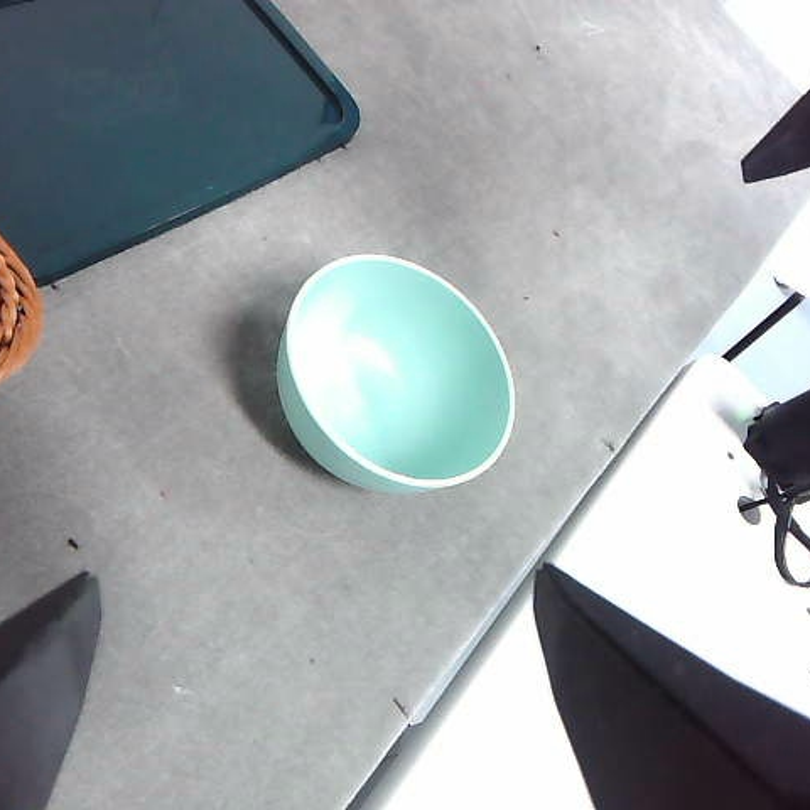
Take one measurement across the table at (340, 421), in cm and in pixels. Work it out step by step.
True size ≈ 25.9 cm
Edge pixels: (154, 239), (512, 590)
Apparent size = sqrt((512 - 154)^2 + (590 - 239)^2) = 501 px
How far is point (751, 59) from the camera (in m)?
0.814
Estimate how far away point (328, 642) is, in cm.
34.4
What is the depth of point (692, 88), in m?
0.724
